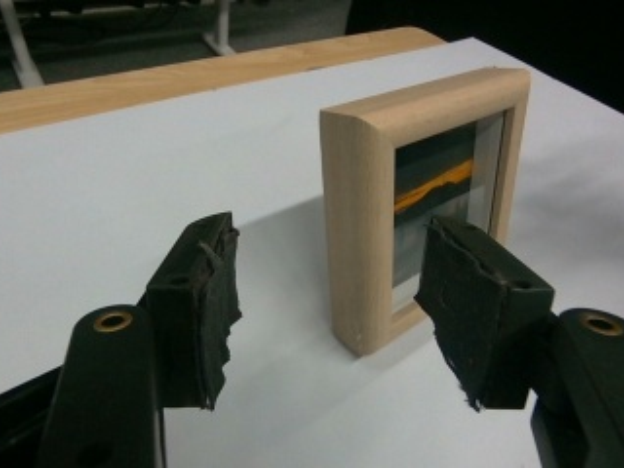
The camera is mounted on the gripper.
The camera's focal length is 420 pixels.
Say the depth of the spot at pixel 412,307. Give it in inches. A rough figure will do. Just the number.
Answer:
9
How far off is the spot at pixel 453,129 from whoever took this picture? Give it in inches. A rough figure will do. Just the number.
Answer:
8
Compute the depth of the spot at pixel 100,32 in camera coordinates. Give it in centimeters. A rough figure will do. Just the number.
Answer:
173
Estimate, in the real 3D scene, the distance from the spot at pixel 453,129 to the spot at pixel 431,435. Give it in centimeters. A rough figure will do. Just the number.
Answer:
15
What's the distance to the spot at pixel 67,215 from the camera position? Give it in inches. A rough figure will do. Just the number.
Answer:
10
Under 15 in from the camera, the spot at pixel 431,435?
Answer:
yes
